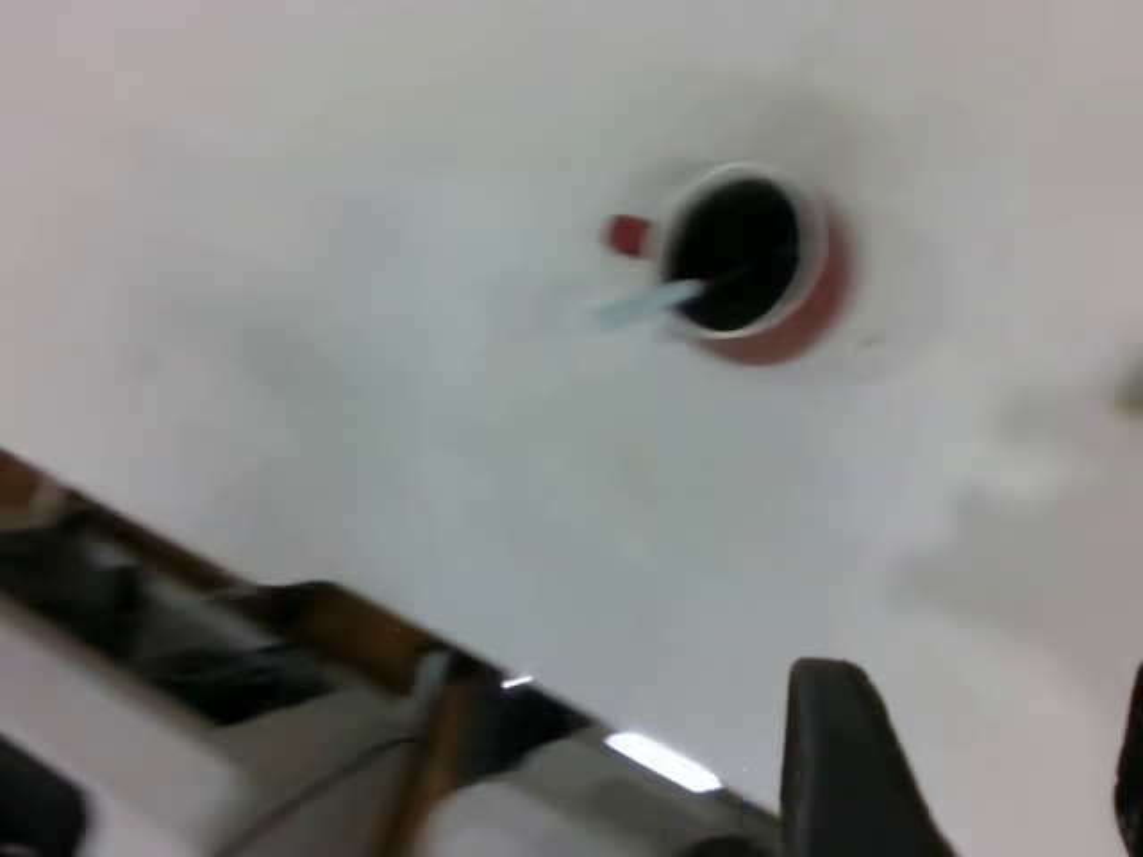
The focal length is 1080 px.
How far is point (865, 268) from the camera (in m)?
0.597
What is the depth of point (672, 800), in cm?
62.3
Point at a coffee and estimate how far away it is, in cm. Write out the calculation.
Position in the image: (740, 240)
Opposite edges: (679, 311), (790, 200)
Apparent span = sqrt((790 - 679)^2 + (311 - 200)^2) = 157 px
Physical span ≈ 7.6 cm
Distance from the camera = focal length * physical span / apparent span = 1080 * 7.6 / 157 = 52.3 cm
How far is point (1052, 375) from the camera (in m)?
0.560
